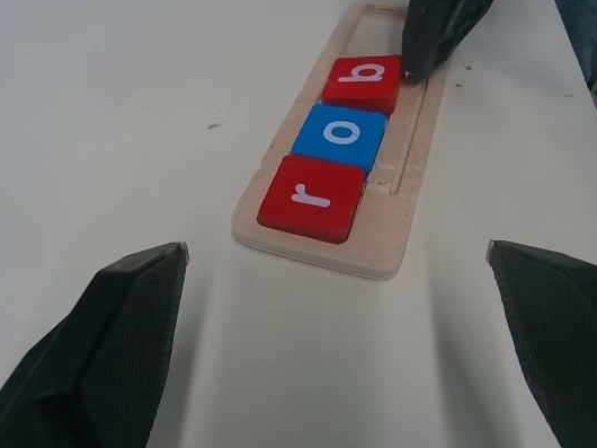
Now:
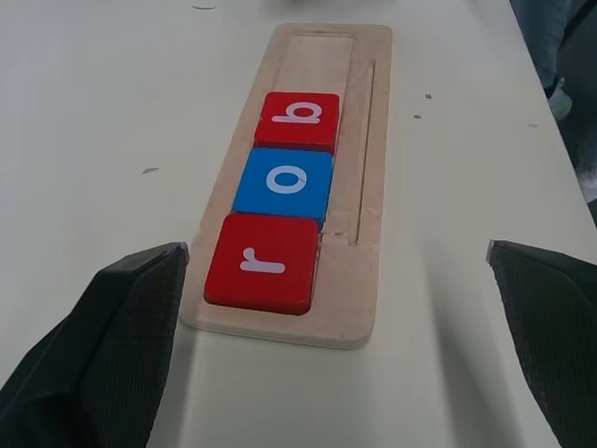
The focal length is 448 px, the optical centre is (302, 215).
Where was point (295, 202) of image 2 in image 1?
[347, 152]
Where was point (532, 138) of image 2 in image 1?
[562, 110]
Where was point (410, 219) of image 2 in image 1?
[446, 176]
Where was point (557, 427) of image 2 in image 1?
on the gripper
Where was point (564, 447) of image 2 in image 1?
on the gripper
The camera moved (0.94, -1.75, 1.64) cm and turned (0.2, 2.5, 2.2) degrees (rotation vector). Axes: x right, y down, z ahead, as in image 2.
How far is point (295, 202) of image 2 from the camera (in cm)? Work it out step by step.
In image 1: (347, 152)
Lens distortion: small
With the camera's turn undone = (347, 152) rotated by (-0.2, -2.5, -2.2) degrees = (325, 152)
Disparity in y = 152 - 202 = -50 px
Pixels from centre = 152 - 215 = -63 px
Depth = (focal length * move down - pixels from centre * move ahead) / disparity = (448 * (-1.75) - (-63) * 1.64) / (-50) = (-784 - (-103.32)) / (-50) = -680.68 / (-50) = 13.6 cm
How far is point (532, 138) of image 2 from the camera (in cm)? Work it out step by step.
In image 1: (562, 110)
Lens distortion: small
With the camera's turn undone = (562, 110) rotated by (-0.2, -2.5, -2.2) degrees = (532, 105)
Disparity in y = 105 - 138 = -33 px
Pixels from centre = 105 - 215 = -110 px
Depth = (focal length * move down - pixels from centre * move ahead) / disparity = (448 * (-1.75) - (-110) * 1.64) / (-33) = (-784 - (-180.4)) / (-33) = -603.6 / (-33) = 18.3 cm
